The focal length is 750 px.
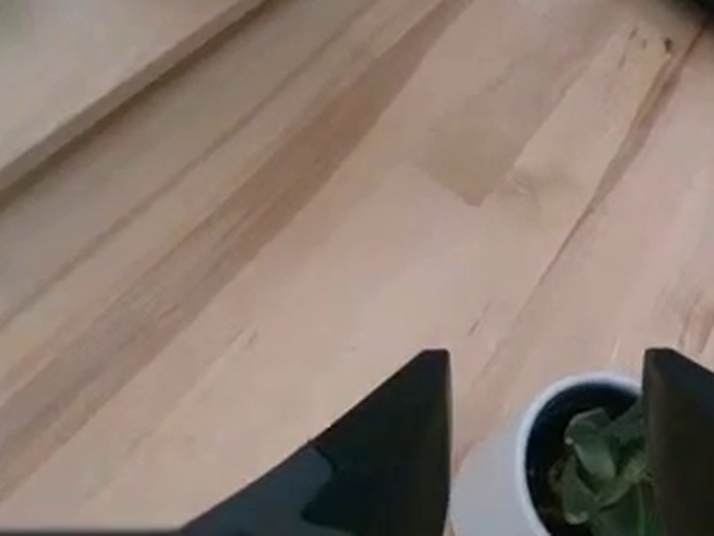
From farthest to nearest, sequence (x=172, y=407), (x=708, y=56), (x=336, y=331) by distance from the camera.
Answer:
(x=708, y=56), (x=336, y=331), (x=172, y=407)

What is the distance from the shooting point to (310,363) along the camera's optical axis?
324 mm

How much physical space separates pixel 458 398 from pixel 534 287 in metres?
0.073

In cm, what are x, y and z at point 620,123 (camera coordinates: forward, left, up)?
(42.9, -15.8, 8.7)

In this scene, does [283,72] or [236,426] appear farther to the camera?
[283,72]

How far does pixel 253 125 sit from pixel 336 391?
13.7cm

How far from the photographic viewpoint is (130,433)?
0.977 ft

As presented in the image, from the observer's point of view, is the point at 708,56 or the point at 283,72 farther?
the point at 708,56

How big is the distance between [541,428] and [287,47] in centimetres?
24.3

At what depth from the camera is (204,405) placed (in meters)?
0.308

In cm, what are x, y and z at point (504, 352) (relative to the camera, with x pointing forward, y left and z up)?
(34.4, -7.0, -3.9)

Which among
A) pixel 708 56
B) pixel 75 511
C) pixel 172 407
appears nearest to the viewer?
pixel 75 511

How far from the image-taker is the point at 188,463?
297 millimetres

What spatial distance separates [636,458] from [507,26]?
11.49 inches

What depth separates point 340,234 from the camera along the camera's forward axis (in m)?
0.355

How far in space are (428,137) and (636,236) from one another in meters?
0.126

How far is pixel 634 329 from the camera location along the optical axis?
0.365m

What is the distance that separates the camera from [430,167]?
1.260 feet

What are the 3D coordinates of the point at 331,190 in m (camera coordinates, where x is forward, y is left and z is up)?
(0.365, 0.011, 0.037)

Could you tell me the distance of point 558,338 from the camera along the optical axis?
0.353 m

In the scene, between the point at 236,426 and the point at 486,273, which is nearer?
the point at 236,426

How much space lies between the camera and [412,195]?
37.3cm

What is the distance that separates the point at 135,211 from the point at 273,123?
0.079 m
